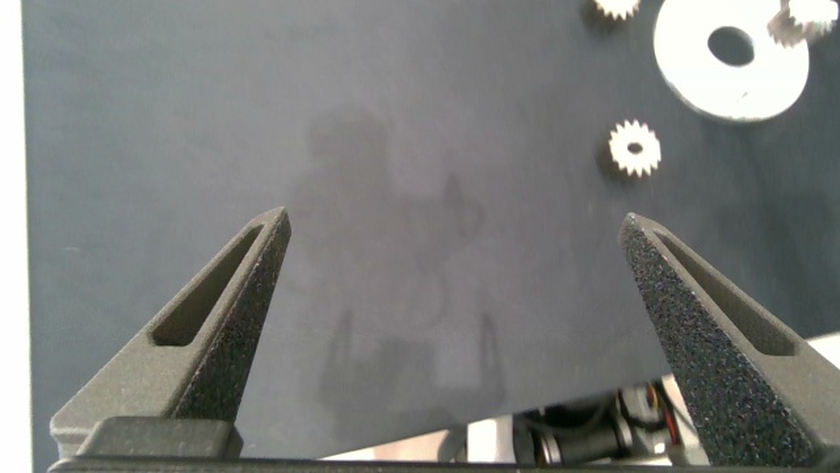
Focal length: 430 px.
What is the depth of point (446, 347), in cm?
32.6
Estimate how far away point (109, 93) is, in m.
0.350
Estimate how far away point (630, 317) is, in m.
0.339
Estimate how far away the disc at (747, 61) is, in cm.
38.5
